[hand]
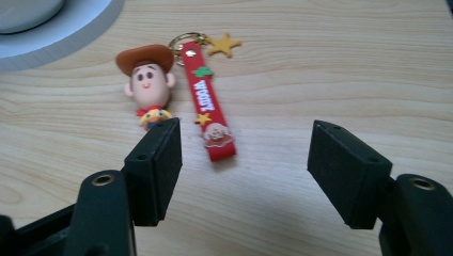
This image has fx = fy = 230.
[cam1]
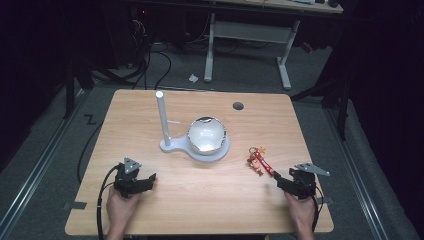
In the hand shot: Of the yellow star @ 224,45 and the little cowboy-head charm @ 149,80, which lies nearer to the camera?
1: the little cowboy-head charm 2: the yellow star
1
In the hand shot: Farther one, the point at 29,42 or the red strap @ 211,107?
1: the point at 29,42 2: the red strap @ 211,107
1
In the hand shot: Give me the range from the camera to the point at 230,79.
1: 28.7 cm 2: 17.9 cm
2
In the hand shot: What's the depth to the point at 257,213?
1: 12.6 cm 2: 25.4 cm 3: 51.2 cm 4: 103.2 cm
1
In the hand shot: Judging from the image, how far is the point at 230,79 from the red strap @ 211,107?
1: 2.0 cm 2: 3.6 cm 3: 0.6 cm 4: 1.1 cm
2
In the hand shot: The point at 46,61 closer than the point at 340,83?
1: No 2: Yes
1
